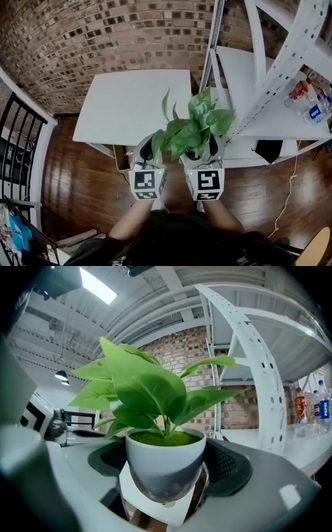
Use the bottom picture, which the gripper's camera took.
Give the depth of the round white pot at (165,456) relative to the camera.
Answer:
about 53 millimeters
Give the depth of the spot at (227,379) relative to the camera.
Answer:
about 566 millimeters
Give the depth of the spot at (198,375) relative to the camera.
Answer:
about 750 millimeters
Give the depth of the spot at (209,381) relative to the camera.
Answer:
about 691 millimeters
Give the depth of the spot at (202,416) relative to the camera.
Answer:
about 663 millimeters
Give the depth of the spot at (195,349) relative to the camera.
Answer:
about 815 millimeters
